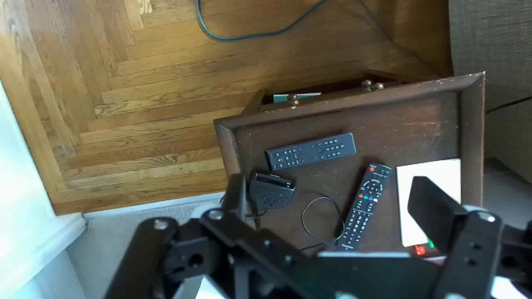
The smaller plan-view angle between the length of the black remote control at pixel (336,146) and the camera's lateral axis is 15°.
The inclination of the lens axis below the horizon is 71°.
